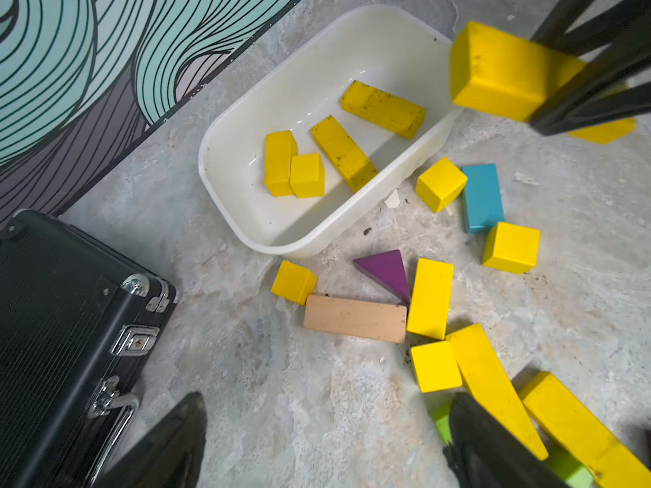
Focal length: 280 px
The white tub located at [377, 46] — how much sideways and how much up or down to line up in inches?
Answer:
right 2 inches / up 5 inches
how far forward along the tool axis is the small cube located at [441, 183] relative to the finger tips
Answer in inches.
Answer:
roughly 7 inches
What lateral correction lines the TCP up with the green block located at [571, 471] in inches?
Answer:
right 6 inches
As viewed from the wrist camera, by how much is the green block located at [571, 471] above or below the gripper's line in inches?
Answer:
down 4 inches
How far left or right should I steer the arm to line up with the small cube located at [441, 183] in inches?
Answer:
right 4 inches
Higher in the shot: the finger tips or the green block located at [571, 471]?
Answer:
the finger tips
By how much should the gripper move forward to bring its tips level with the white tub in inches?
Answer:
roughly 12 inches
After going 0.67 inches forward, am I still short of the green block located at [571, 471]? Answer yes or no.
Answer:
yes
